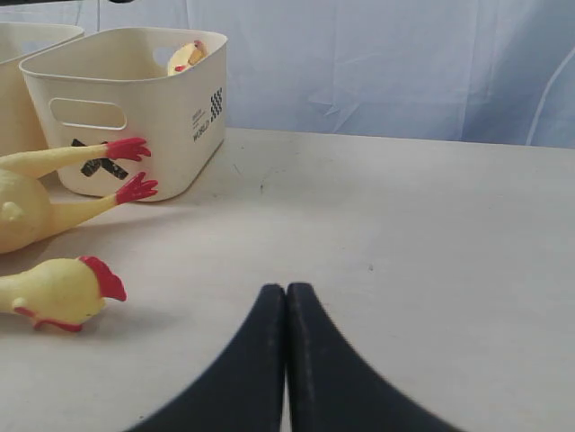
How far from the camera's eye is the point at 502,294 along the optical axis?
38.2cm

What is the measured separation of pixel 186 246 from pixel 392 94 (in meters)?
0.446

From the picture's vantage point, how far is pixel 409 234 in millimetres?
453

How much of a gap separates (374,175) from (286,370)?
18.92 inches

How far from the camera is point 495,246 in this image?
0.439m

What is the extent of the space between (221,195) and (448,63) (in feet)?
1.359

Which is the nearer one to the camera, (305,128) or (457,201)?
(457,201)

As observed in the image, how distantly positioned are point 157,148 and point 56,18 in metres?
0.498

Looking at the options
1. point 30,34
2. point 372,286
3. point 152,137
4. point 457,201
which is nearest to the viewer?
point 372,286

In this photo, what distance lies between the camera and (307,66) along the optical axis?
727 mm

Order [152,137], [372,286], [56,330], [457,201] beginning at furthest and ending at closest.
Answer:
[457,201] → [152,137] → [372,286] → [56,330]

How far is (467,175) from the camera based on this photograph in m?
0.562

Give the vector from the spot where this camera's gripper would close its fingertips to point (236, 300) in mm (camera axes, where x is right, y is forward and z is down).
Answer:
(-41, 250, 54)

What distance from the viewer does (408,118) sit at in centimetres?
72.9

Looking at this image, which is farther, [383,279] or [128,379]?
[383,279]

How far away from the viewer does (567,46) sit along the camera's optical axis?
0.635m

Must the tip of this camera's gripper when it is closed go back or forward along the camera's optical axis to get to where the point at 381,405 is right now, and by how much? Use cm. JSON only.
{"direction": "back", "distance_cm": 5.6}

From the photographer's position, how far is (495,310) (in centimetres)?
36.6

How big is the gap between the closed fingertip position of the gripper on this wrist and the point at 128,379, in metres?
0.233

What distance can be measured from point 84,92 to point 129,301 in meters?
0.205

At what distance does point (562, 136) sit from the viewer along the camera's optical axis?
0.691 meters

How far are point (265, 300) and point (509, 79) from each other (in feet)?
2.265

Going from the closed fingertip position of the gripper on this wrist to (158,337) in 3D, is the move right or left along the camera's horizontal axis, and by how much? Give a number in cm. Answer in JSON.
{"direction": "left", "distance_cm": 9.6}

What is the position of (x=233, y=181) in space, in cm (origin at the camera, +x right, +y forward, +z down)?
(-6.5, 54.1, -2.0)

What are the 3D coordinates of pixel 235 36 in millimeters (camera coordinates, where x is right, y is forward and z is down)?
(-83, 731, -264)

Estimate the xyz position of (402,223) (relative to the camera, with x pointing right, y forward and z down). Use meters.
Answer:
(0.123, 0.470, 0.028)

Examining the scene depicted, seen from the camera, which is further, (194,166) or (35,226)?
(194,166)
